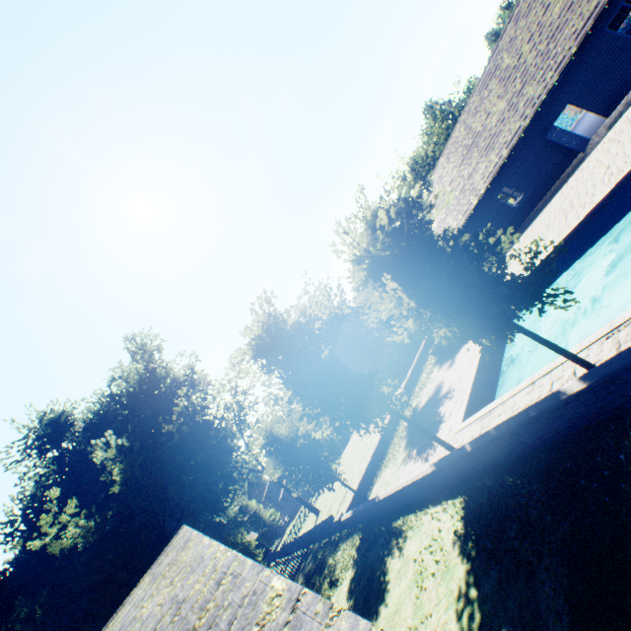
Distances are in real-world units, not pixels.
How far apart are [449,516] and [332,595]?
9494 mm

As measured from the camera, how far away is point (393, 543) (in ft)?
38.2

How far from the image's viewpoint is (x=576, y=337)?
12922 millimetres

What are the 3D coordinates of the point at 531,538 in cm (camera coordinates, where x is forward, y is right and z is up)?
(593, 407, -420)

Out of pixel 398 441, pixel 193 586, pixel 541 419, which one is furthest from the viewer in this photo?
pixel 398 441

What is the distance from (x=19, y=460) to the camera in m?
37.8

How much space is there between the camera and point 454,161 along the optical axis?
25391 mm

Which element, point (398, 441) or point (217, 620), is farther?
point (398, 441)

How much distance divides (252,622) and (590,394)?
658cm

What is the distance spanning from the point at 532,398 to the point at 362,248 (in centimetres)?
623

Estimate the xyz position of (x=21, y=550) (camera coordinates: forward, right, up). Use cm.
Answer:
(2862, -2670, -2133)

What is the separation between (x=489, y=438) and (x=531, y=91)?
70.2 feet

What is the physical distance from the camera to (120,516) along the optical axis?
2488 centimetres

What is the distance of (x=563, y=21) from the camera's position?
55.6 ft

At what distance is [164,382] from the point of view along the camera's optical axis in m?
45.0

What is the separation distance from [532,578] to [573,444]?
2.53 meters

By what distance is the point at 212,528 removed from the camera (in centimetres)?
6806

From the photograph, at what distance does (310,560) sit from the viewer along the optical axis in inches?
962

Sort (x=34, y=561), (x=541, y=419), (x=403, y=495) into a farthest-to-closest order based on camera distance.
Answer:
(x=34, y=561) > (x=403, y=495) > (x=541, y=419)

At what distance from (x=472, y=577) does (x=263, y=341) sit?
28.5 ft

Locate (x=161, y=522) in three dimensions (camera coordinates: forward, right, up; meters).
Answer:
(29.28, -14.32, -19.17)

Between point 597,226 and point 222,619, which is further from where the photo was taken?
point 597,226

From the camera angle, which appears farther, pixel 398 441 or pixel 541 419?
pixel 398 441
